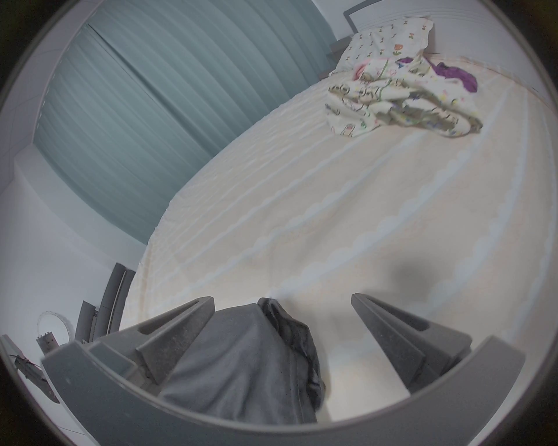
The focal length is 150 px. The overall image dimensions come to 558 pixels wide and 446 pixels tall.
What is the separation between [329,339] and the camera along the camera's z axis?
0.332ft

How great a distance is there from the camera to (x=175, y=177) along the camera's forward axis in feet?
4.409

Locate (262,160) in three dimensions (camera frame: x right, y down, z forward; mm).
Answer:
(-43, -172, 391)

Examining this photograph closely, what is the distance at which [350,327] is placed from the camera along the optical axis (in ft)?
0.323

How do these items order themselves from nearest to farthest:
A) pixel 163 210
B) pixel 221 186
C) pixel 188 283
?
pixel 188 283 → pixel 221 186 → pixel 163 210

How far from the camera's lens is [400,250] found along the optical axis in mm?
108

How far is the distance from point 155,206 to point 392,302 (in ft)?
6.880

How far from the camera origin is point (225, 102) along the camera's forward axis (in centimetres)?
102.0

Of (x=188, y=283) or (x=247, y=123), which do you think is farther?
(x=247, y=123)

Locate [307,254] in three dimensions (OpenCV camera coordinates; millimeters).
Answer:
(31, 33, 160)

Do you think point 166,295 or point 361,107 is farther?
point 166,295

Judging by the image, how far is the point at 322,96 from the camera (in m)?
0.499

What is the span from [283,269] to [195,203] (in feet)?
1.687

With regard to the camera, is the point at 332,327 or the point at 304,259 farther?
the point at 304,259

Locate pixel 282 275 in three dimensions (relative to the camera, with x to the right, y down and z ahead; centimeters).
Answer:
(0.4, 5.7, 16.2)

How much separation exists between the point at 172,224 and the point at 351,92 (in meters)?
0.774

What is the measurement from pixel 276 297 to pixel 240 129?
144.6 cm

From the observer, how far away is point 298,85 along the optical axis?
40.77 inches

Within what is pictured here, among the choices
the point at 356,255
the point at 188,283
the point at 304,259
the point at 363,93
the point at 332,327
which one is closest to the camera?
the point at 332,327

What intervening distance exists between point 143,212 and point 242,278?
2.072 m

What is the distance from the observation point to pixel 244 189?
1.124 ft

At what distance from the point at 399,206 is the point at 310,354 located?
0.514ft

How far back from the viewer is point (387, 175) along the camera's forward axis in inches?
6.00
